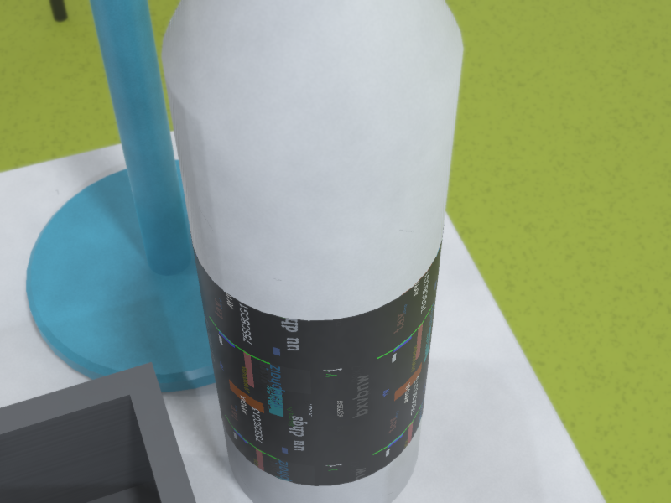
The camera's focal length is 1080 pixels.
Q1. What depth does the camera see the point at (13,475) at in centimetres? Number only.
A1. 44

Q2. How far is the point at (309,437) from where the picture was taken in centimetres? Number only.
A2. 41

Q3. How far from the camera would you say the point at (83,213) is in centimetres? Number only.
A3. 57

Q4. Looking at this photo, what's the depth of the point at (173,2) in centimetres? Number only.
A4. 219

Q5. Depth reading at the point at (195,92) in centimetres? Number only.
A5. 30

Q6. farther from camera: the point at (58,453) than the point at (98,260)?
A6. nope

